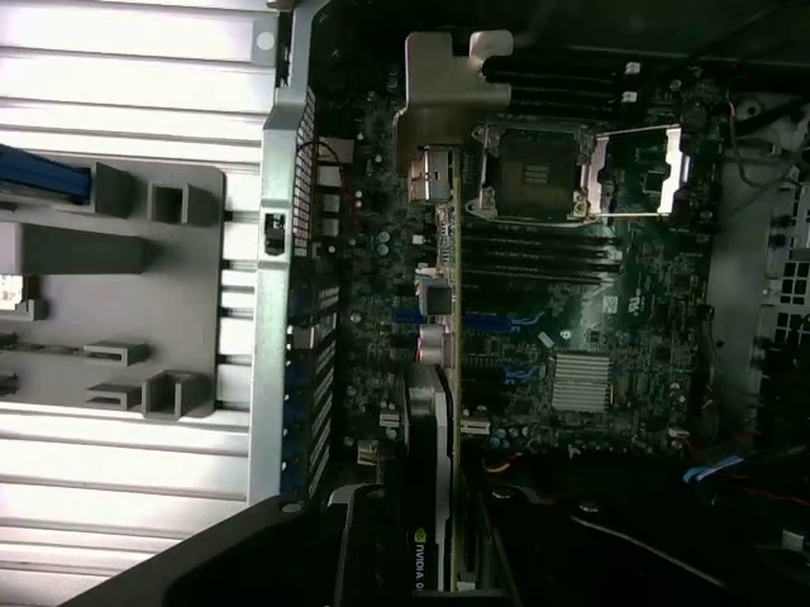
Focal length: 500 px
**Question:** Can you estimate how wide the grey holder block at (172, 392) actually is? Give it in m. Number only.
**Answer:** 0.054

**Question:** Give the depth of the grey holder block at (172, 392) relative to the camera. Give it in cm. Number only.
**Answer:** 40.6

